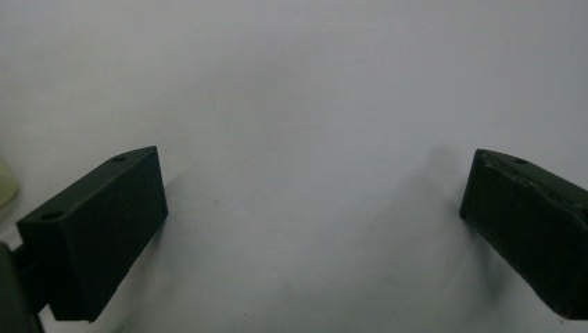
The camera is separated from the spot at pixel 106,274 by 6.2 cm.
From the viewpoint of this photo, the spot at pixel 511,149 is 10.8 cm away.
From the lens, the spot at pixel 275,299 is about 8.6 cm away.
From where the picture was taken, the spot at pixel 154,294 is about 8.5 cm away.
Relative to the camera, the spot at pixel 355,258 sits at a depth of 9.1 cm.
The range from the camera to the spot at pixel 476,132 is 11.0 cm.
